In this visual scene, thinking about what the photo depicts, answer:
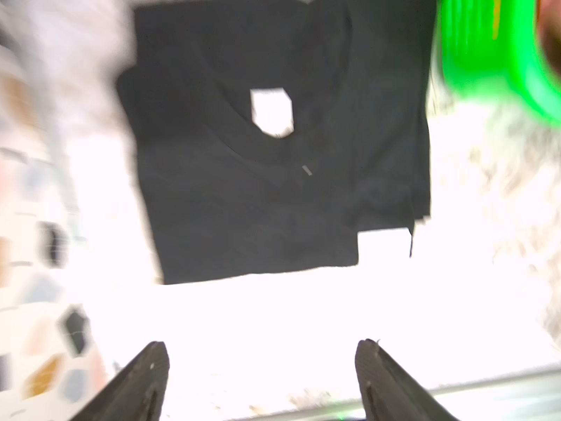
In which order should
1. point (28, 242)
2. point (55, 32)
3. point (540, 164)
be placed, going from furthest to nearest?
point (540, 164)
point (28, 242)
point (55, 32)

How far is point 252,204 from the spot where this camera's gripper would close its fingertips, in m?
0.16

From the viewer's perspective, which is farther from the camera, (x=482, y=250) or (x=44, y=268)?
(x=482, y=250)

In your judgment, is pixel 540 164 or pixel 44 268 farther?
pixel 540 164

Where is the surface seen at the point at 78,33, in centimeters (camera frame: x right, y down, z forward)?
(-17.3, -14.1, 19.3)

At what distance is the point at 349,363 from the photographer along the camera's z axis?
28.8 centimetres

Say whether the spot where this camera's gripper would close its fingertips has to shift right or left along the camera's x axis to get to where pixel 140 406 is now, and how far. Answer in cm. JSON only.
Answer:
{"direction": "left", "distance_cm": 3.6}

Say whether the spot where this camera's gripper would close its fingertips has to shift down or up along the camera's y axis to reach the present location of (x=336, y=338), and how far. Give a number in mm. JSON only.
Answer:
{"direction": "down", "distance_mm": 88}

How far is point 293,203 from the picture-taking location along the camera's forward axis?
0.24 meters

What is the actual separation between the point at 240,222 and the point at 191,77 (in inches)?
5.23

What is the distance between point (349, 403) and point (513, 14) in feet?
1.22

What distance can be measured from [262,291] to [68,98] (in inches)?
9.91

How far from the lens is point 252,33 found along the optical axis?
20.9 cm

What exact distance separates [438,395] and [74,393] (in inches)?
17.61

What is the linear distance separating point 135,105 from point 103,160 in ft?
0.19

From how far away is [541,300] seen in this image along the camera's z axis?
1.012 feet

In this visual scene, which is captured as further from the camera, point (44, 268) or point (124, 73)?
point (44, 268)

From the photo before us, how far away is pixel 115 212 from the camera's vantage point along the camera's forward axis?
0.728 feet

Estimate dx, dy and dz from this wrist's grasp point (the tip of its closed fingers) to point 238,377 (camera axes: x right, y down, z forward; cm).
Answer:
(-4.4, 13.2, 17.8)

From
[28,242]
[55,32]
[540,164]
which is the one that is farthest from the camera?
[540,164]

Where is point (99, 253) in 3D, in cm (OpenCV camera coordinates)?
(-18.6, 4.1, 22.8)

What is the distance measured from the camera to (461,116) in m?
0.25

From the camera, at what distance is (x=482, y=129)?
259 mm

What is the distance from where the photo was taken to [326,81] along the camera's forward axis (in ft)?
0.74

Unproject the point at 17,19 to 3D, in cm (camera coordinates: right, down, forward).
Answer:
(-22.2, -15.1, 18.7)

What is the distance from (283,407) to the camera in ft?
0.94

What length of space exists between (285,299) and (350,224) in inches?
4.12
